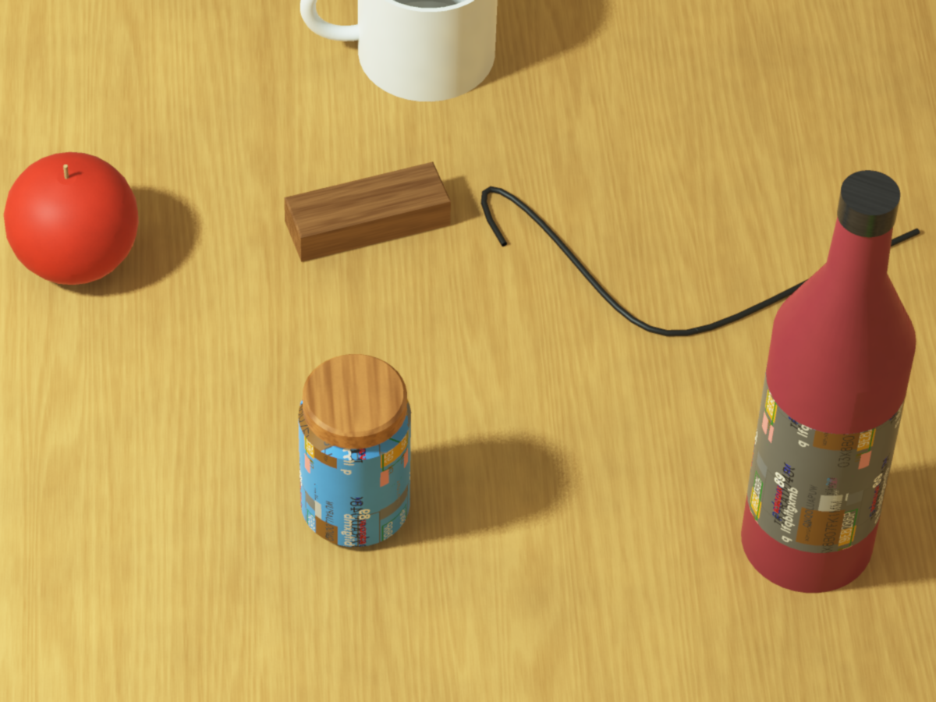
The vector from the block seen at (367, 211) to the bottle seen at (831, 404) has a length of 0.4 meters.
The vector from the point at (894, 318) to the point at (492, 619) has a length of 0.3 meters.
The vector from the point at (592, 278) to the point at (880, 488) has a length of 0.3 meters.
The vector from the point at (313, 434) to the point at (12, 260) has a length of 0.3 meters.
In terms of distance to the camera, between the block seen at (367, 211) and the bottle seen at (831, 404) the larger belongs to the block.
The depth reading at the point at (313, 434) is 1.8 meters.
